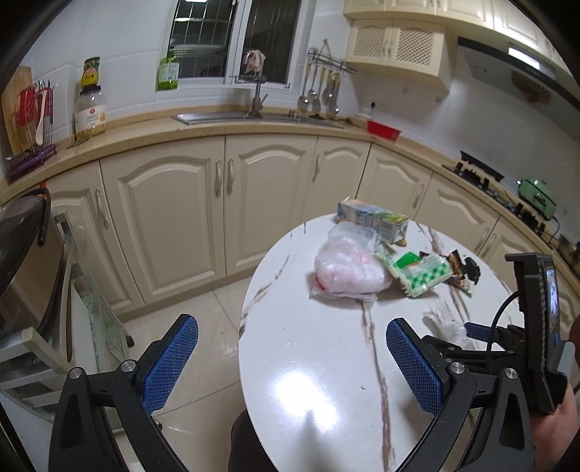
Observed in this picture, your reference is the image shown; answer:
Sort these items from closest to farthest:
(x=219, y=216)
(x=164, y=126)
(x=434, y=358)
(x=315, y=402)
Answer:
(x=434, y=358)
(x=315, y=402)
(x=164, y=126)
(x=219, y=216)

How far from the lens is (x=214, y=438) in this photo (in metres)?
0.662

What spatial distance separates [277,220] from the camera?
1159 mm

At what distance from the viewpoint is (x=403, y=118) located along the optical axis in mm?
1476

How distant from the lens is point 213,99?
1.081m

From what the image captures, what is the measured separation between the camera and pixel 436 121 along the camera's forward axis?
4.182ft

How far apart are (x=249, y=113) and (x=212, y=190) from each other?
0.633 metres

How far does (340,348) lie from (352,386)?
4.7 centimetres

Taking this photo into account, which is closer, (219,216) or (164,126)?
(164,126)

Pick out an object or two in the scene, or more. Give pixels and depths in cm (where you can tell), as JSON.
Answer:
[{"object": "bag", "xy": [348, 274], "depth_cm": 29.5}, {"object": "sink", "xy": [254, 118]}]

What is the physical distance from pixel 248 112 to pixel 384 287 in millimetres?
1292

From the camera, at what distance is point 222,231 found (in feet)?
3.302

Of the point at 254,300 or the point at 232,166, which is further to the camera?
the point at 232,166

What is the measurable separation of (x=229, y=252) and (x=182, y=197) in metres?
0.388

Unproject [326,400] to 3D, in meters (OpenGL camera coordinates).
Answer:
(0.032, -0.135, -0.194)

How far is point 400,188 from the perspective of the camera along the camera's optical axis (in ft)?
3.805

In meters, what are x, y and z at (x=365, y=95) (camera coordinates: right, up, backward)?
(0.645, 1.433, -1.625)

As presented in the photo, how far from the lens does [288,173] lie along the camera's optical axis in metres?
1.023
